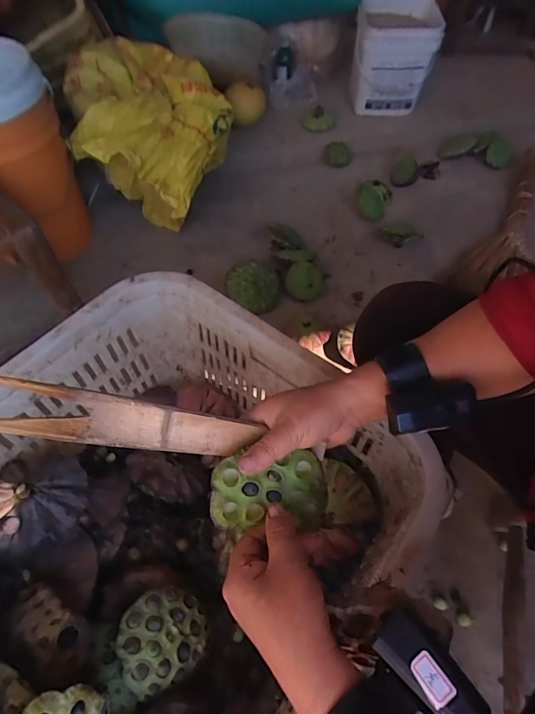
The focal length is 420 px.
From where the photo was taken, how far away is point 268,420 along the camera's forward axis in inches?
15.26

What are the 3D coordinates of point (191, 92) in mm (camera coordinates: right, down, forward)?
(-194, -673, 1075)

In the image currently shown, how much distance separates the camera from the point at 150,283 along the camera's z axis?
0.586 metres

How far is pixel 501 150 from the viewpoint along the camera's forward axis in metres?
1.364

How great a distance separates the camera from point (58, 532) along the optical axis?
1.650 feet

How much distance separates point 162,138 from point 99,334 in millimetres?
673

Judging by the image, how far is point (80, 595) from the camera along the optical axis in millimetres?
487

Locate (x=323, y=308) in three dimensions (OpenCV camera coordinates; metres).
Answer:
(0.136, -0.118, 1.023)

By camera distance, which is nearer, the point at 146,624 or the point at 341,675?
the point at 341,675

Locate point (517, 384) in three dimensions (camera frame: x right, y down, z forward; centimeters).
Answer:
(20.9, 2.3, 35.2)

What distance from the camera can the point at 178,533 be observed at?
1.929 ft

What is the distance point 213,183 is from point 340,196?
1.278 feet

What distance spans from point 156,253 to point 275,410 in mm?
842

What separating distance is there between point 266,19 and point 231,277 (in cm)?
95.6

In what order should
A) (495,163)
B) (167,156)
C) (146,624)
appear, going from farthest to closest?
(495,163), (167,156), (146,624)

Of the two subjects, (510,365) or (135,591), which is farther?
(135,591)

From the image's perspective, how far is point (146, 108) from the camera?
99.7cm

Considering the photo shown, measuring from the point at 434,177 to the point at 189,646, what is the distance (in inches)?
52.36

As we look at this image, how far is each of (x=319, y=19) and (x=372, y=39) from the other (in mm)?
297

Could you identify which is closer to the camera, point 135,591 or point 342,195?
point 135,591

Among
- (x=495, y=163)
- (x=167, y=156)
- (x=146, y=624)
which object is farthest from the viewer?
(x=495, y=163)

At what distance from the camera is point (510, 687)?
1.953 feet

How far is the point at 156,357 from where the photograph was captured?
0.695 metres
